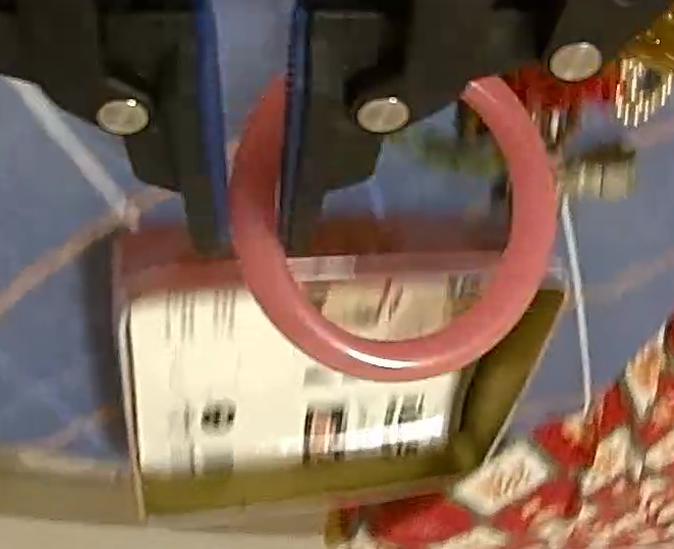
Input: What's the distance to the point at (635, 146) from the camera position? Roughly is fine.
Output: 288 mm, roughly.
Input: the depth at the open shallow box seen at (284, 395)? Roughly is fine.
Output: The depth is 330 mm.
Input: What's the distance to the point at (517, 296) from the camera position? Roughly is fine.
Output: I'd estimate 143 mm.
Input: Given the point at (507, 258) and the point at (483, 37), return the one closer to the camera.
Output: It's the point at (483, 37).
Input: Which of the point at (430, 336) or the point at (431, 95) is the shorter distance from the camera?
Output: Going with the point at (431, 95).
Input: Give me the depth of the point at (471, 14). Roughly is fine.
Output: The point at (471, 14) sits about 67 mm away.
